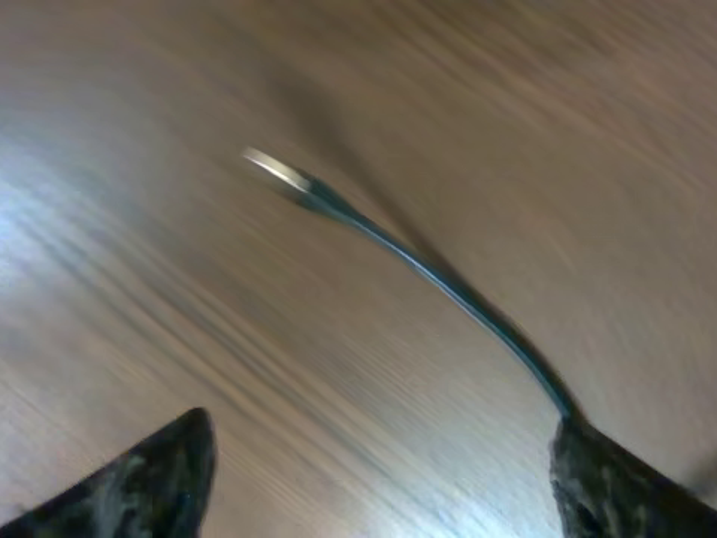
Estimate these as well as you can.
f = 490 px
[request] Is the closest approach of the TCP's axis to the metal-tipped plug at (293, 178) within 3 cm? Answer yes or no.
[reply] no
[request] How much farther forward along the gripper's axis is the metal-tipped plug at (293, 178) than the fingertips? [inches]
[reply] 4.9 in
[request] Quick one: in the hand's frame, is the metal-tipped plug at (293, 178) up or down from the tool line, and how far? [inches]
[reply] 0.8 in up
